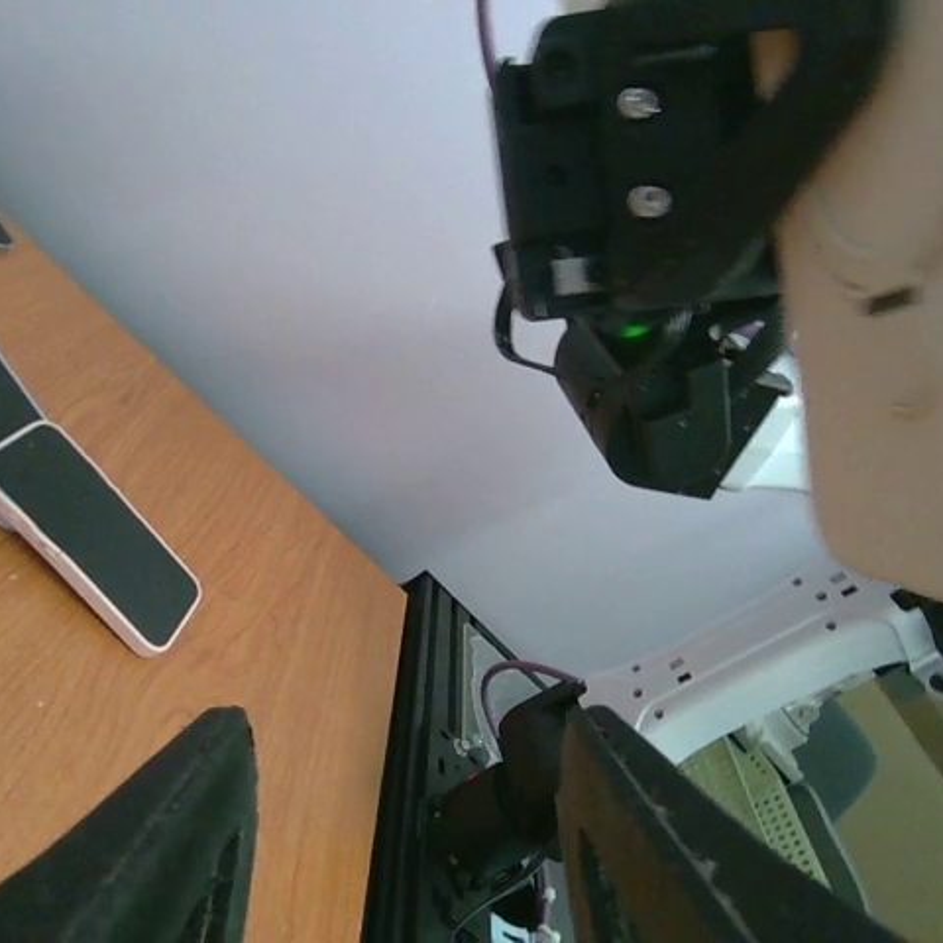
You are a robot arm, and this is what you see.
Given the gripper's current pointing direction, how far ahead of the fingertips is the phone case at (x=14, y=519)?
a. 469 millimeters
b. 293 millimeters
b.
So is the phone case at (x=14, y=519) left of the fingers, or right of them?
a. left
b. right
a.
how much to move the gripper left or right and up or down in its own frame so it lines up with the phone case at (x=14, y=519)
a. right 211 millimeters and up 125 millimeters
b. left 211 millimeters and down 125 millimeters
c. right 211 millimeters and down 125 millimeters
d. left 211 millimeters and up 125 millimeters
b.
